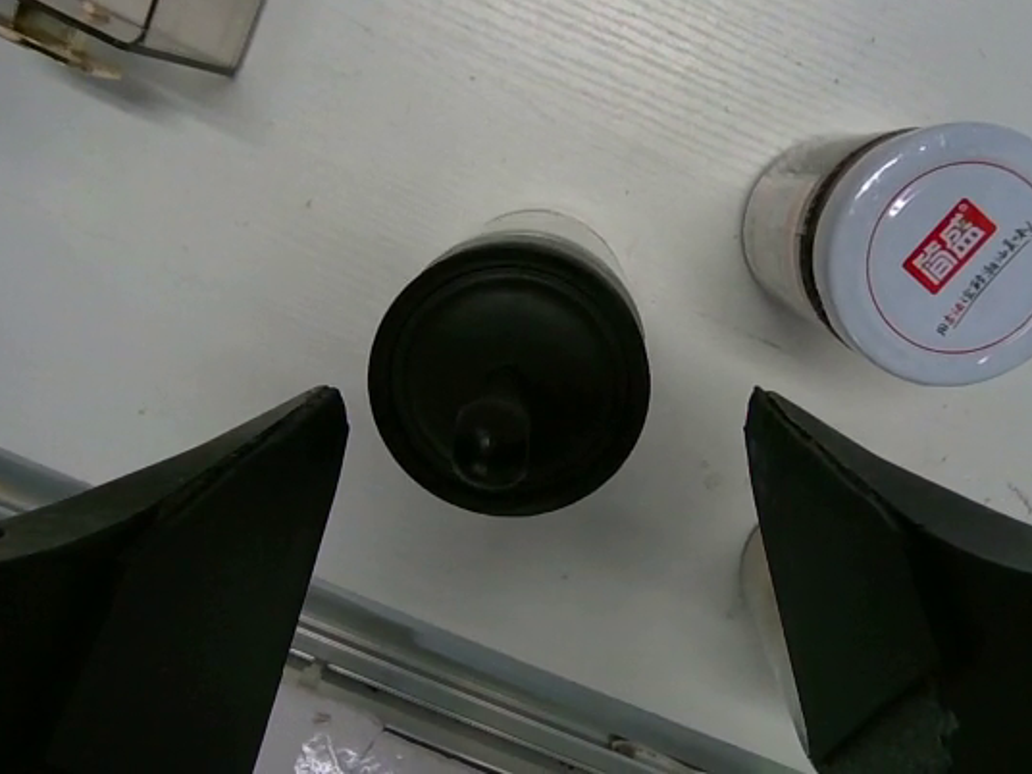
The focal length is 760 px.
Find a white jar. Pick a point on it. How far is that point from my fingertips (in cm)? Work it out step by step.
Where the fingertips would meet: at (544, 407), depth ≈ 14.9 cm
White jar: at (932, 243), depth ≈ 17.0 cm
Forward = object depth − fingertip depth = 17.0 − 14.9 = 2.1 cm
Right of the fingertips ≈ 8.7 cm
Down from the fingertips ≈ -3.5 cm
Distance = √(forward² + right² + down²) = √(2.1² + 8.7² + (-3.5)²) = 9.6 cm
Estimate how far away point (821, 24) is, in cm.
25.1
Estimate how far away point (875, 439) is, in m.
0.280
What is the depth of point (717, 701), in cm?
30.2
